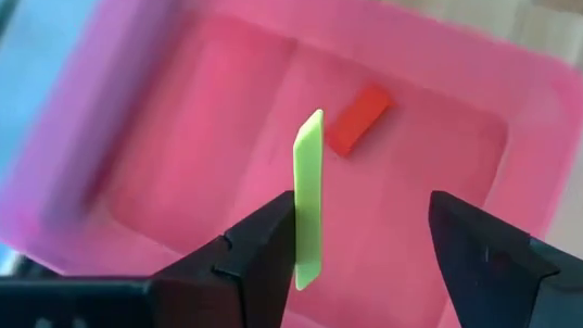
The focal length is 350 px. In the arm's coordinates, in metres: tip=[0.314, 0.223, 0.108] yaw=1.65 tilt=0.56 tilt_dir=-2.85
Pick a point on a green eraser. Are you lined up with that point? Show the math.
Green eraser: pixel (307, 199)
Going straight down, the gripper lands at: (379, 213)
Offset right in the image ≈ -0.017 m
Offset up in the image ≈ 0.002 m
Image right, in the arm's axes = (cos(yaw), sin(yaw)) = (cos(1.65), sin(1.65)) = (-0.079, 0.997)
Image up, in the arm's axes = (-sin(yaw), cos(yaw)) = (-0.997, -0.079)
Move = offset right · image right + offset up · image up = -0.017 · (-0.079, 0.997) + 0.002 · (-0.997, -0.079) = (-0.001, -0.017) m
Goal = tip + move = (0.314, 0.223) + (-0.001, -0.017) = (0.313, 0.206) m
Distance to move = √((-0.001)² + (-0.017)²) = 0.017 m
Lined up (within 0.02 m)? 0.017 < 0.02, so yes
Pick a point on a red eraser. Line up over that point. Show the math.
Red eraser: pixel (356, 121)
Going straight down, the gripper lands at: (379, 213)
Offset right in the image ≈ -0.013 m
Offset up in the image ≈ 0.058 m
Image right, in the arm's axes = (cos(yaw), sin(yaw)) = (cos(1.65), sin(1.65)) = (-0.079, 0.997)
Image up, in the arm's axes = (-sin(yaw), cos(yaw)) = (-0.997, -0.079)
Move = offset right · image right + offset up · image up = -0.013 · (-0.079, 0.997) + 0.058 · (-0.997, -0.079) = (-0.057, -0.018) m
Goal = tip + move = (0.314, 0.223) + (-0.057, -0.018) = (0.257, 0.205) m
Distance to move = √((-0.057)² + (-0.018)²) = 0.060 m
Lined up before moving (within 0.02 m)? 0.060 ≥ 0.02, so no
